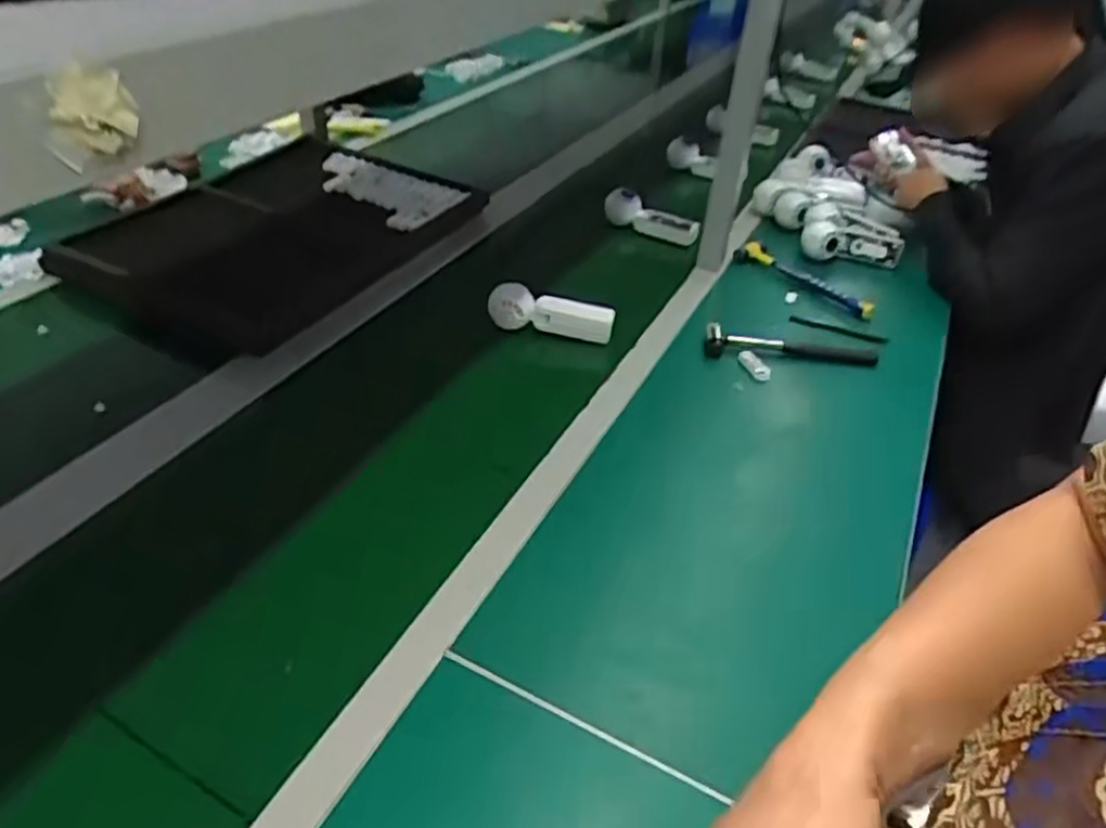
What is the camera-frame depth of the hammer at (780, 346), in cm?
102.0
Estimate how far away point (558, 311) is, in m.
0.983
